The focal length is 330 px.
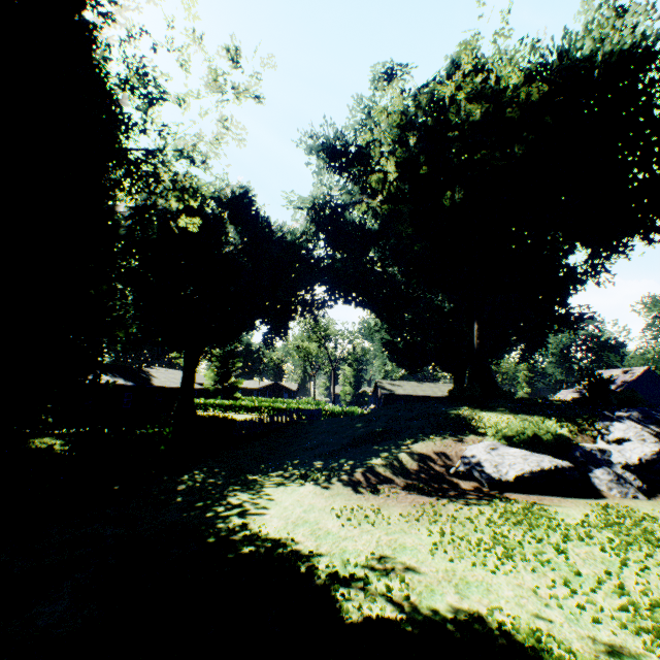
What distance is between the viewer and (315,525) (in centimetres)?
757

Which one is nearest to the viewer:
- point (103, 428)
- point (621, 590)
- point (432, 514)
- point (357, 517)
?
point (621, 590)

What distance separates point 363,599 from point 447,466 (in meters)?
8.95

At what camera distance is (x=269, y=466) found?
1502 centimetres

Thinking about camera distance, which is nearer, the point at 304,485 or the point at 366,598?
the point at 366,598

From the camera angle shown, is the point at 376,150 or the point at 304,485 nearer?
the point at 304,485

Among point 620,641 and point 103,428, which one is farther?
point 103,428

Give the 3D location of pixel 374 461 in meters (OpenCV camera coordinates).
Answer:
(1.73, 5.08, 12.76)

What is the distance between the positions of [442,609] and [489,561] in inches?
82.3

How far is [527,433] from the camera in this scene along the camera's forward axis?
1342 cm

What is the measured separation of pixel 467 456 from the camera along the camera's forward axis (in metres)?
12.7

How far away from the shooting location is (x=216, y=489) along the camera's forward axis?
11633 millimetres

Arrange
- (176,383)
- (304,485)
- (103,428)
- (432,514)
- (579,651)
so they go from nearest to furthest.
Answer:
(579,651) → (432,514) → (304,485) → (103,428) → (176,383)

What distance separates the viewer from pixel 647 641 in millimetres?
4207

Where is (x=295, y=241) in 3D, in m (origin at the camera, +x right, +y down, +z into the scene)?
(-3.63, -9.28, 34.72)

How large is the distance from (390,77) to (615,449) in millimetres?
33373

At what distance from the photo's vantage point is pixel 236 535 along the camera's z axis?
7.36 meters

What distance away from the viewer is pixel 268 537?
700 centimetres

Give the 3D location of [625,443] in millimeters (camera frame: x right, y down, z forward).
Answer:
(11751, 4532, 13125)

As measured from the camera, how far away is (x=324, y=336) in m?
62.7

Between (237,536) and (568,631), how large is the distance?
19.7ft

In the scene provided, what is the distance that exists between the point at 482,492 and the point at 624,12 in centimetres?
3119

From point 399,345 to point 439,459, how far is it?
2952cm
